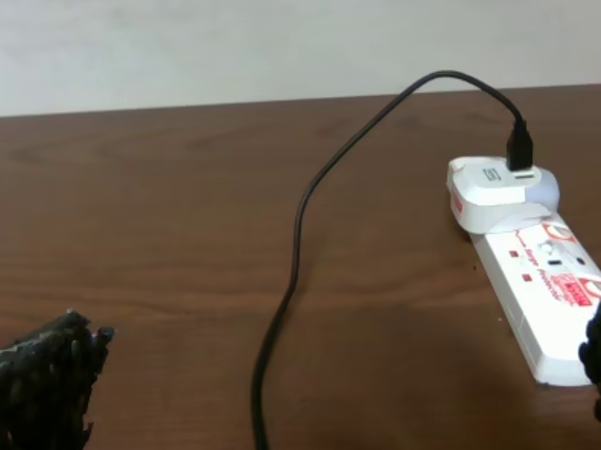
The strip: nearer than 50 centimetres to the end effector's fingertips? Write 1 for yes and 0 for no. 1
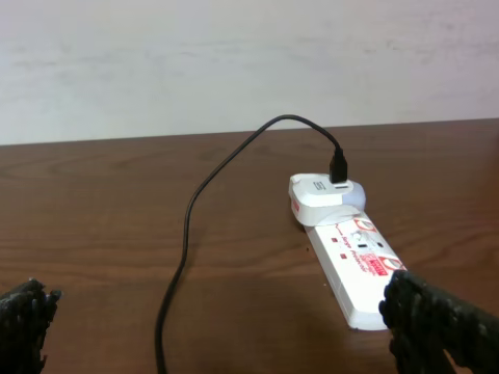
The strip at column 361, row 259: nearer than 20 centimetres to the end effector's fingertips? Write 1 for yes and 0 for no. 0
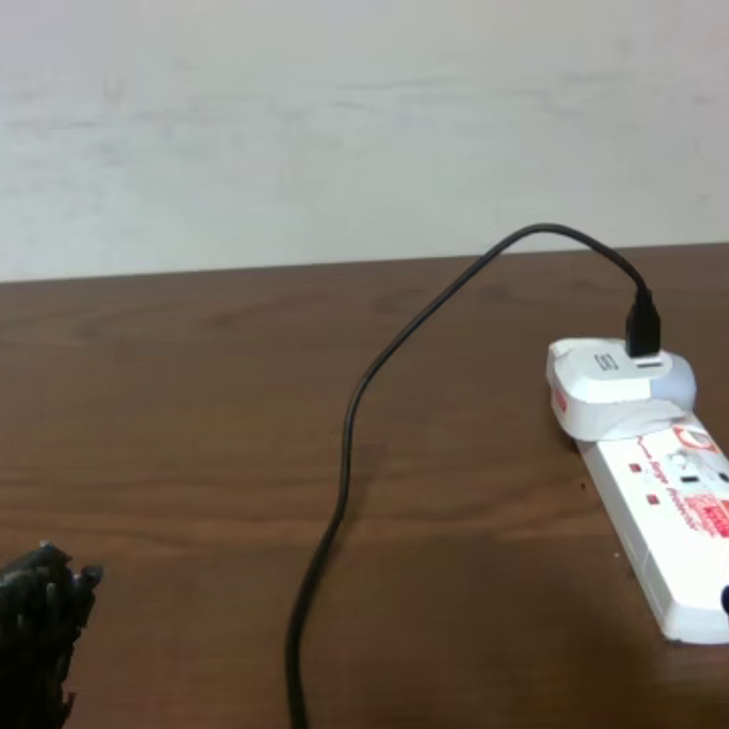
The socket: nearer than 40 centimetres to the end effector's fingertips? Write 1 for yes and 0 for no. 1
